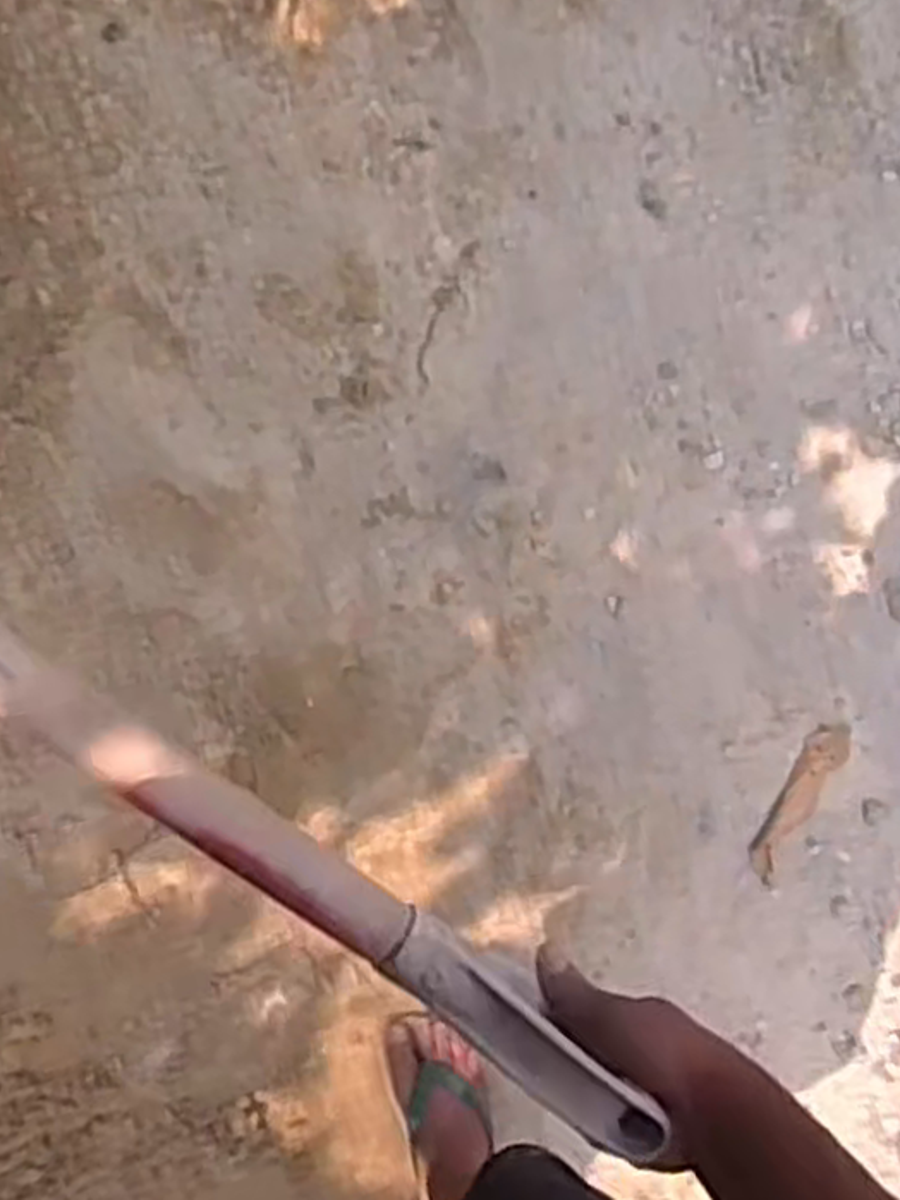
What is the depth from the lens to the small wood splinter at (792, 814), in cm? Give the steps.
Edges: (842, 723), (752, 868)
True span across the line of sight ≈ 21.1 cm
Span in the image = √((842 - 752)² + (868 - 723)²) = 171 px
Focal length ≈ 1240 px
Depth = focal length × true span / span in the image = 1240 × 21.1 / 171 = 153.0 cm
